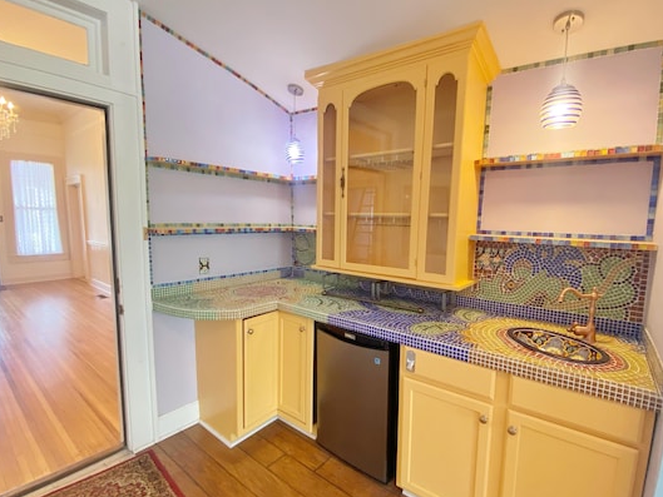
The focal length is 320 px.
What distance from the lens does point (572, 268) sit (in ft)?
5.36

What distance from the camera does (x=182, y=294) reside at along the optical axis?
86.8 inches

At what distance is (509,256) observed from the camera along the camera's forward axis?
1810 millimetres

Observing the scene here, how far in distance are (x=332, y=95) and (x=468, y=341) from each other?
1642mm

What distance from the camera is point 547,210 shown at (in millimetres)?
1718

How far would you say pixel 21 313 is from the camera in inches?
177

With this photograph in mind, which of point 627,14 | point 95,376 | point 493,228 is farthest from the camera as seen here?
point 95,376

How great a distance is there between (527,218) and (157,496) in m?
2.51

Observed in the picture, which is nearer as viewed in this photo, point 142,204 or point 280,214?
point 142,204

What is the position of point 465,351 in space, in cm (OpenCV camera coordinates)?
(59, 45, 136)

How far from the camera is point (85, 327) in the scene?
13.3 ft

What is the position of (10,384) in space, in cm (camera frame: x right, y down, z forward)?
(-262, 113, 271)

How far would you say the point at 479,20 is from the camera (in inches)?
59.7

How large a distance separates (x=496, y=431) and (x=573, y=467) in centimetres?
27

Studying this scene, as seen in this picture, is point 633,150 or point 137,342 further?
point 137,342

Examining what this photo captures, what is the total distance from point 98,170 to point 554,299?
21.3 feet

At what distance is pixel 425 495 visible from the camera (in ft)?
5.01

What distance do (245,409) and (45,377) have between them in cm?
208

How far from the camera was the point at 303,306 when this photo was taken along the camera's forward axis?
200cm

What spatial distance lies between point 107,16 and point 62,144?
6271 millimetres

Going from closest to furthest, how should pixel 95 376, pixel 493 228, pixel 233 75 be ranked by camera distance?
pixel 493 228
pixel 233 75
pixel 95 376

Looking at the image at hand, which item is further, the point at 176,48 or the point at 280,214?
the point at 280,214

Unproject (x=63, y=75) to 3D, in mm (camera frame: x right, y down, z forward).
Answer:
(-1305, -842, 1665)
